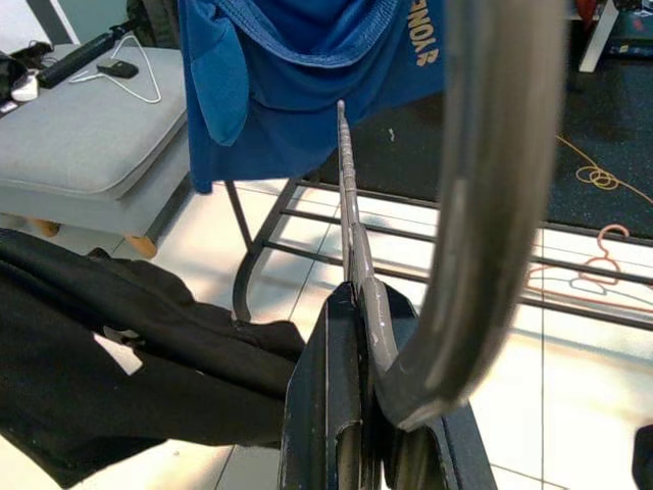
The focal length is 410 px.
Tell me how far it is between point (589, 336) and point (285, 221). Give it in mm.
Answer:
Looks like 732 millimeters.
Tell me how far it is between point (103, 103) and point (593, 166). Give it in mm.
Answer:
Looks like 1257 millimeters.
Tell me how far it is between point (333, 389) and point (133, 215). Give it in mm.
Answer:
Looks like 927 millimeters.
Would you say point (593, 166) or point (133, 215) is farther from the camera?
Answer:
I'd go with point (593, 166).
Guess how far point (110, 192) is from the lens. Give it in mm.
Answer:
Close to 809 millimeters.
1600 millimeters: is point (103, 103) farther than that from the camera? Reply YES or NO.
Answer:
NO
Let me know the depth of point (285, 221). Give it in mm.
Answer:
Its depth is about 1096 millimeters.
